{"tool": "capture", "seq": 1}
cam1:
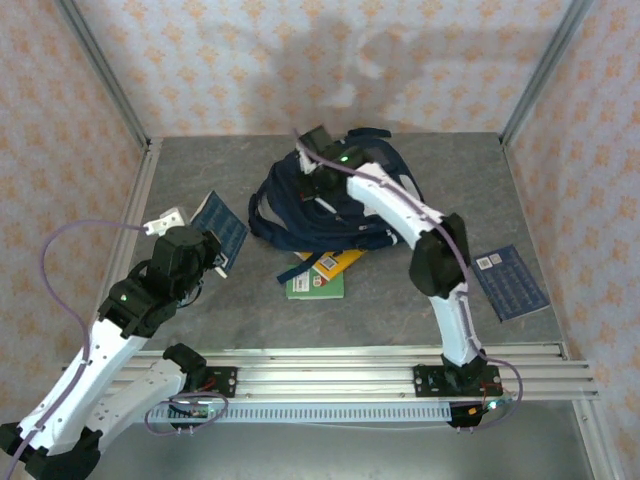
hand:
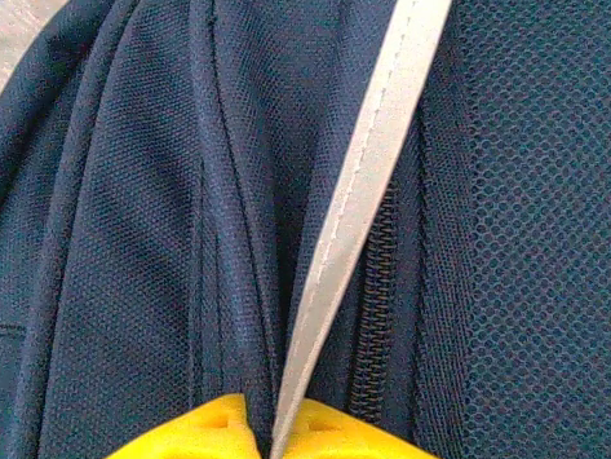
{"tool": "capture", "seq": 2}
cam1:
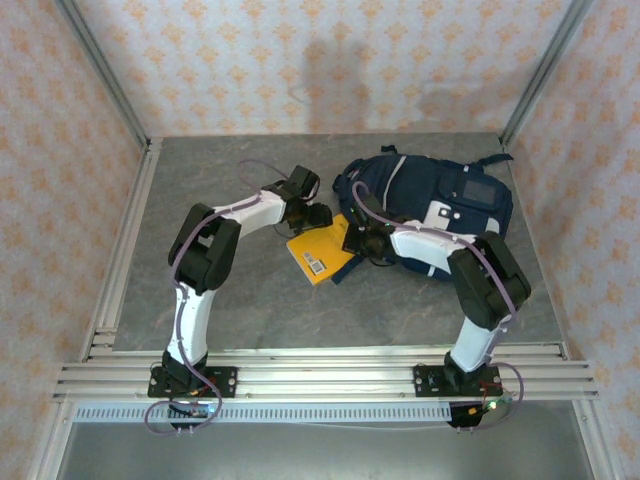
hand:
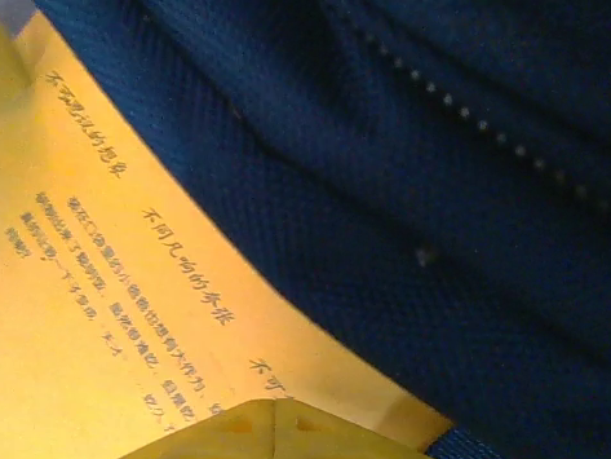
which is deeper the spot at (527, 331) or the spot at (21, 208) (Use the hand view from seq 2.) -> The spot at (21, 208).
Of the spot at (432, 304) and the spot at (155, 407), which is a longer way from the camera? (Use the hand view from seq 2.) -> The spot at (155, 407).
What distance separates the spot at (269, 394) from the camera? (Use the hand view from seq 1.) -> ~0.080 metres.
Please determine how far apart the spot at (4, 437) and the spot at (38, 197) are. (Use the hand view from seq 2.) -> ~0.068 metres.
